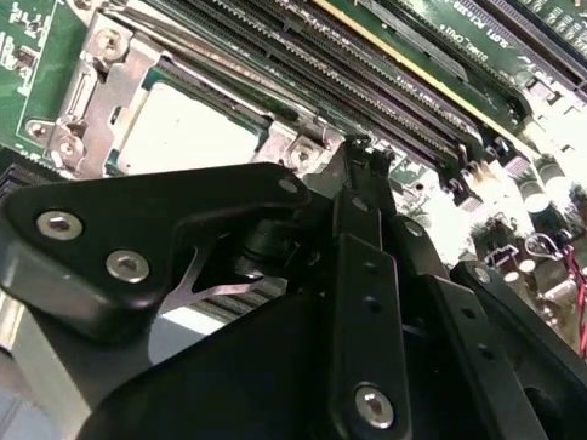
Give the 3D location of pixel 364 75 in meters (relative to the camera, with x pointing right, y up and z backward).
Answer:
(0.022, 0.044, -0.144)

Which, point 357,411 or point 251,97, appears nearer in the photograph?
point 357,411

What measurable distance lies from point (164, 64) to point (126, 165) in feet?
0.14

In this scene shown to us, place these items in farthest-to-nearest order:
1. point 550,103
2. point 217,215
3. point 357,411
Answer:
point 550,103
point 217,215
point 357,411

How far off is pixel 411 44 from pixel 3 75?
0.13 metres

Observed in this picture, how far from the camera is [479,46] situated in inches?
5.44

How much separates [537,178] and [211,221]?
12.6 centimetres

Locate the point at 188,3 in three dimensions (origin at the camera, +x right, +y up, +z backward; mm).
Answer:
(-30, 62, -135)

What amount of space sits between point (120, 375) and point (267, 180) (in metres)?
0.06

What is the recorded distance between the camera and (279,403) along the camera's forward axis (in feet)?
0.23

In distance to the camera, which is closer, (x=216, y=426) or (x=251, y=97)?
(x=216, y=426)

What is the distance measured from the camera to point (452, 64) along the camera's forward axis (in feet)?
0.41

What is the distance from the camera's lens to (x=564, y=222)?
17.3 centimetres

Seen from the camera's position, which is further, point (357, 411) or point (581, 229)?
point (581, 229)

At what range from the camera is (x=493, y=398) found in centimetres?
7.3

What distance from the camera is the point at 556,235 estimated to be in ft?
0.55

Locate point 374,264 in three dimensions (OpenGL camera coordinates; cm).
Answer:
(1.6, -0.9, -9.5)

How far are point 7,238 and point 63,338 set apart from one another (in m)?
0.02

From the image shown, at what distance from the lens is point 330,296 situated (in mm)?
86

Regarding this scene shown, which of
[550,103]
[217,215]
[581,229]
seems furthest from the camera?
[581,229]

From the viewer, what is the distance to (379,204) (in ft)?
0.43

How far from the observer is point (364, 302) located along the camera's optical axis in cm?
8.4

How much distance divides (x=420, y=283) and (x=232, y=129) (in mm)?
85
